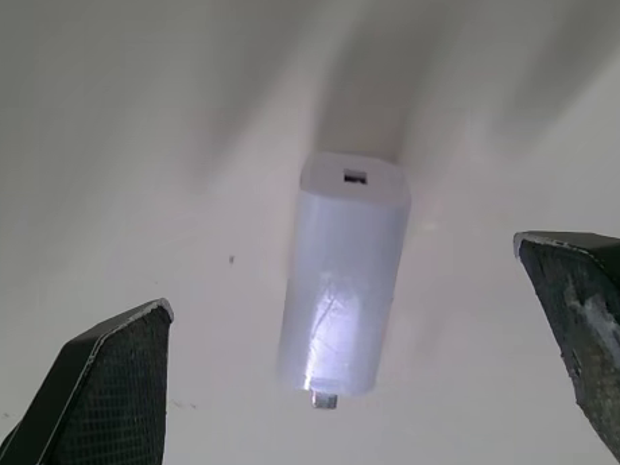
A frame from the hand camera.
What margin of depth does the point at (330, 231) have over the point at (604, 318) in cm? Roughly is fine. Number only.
3
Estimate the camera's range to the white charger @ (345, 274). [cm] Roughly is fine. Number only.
11
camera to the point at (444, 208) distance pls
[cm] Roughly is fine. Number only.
13
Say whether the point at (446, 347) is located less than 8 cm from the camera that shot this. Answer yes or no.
no
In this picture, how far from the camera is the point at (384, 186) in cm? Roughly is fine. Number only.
11
